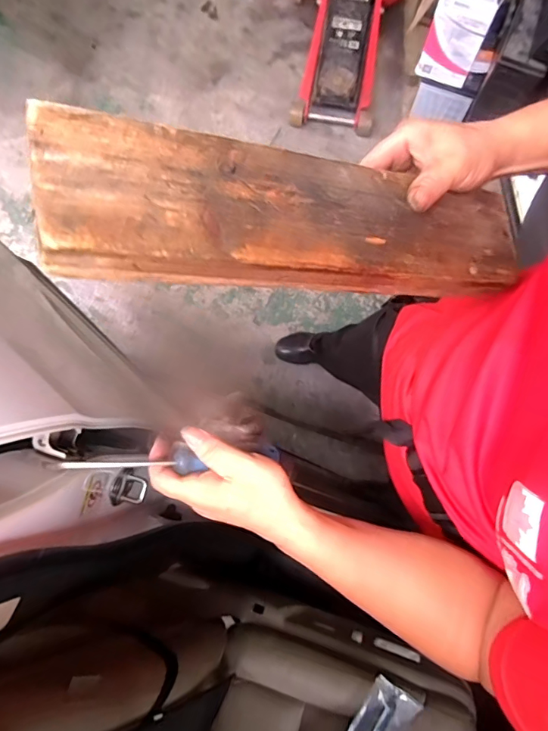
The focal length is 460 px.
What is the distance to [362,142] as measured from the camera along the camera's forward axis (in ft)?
5.296

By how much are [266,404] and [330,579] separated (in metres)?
1.168

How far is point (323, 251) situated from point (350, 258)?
0.023 m

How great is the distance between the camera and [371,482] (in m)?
1.437

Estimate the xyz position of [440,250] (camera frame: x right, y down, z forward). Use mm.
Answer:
(137, -94, 378)

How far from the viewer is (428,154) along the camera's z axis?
1.237ft

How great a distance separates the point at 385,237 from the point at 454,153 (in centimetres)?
9.2

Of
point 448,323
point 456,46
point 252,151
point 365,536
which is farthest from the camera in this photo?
point 456,46

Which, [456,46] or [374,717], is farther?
[456,46]

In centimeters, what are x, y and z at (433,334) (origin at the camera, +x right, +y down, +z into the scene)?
(16.7, -3.2, 48.4)

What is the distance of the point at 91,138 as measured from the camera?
0.273 m

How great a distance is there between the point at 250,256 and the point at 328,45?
162.4 centimetres

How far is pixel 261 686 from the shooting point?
76.0 cm

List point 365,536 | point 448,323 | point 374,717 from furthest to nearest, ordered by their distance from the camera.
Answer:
point 374,717, point 448,323, point 365,536

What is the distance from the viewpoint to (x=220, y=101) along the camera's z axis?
5.349 ft

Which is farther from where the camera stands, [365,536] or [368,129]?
[368,129]

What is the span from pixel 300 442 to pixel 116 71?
4.845 feet

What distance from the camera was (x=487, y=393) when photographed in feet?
1.260

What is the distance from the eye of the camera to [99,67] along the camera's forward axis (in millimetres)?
1656

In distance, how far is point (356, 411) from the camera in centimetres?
148.1

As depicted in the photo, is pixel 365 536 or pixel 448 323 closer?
pixel 365 536

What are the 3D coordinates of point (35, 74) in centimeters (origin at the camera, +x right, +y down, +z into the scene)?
(-81.9, -100.1, 158.5)

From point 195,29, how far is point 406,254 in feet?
5.994
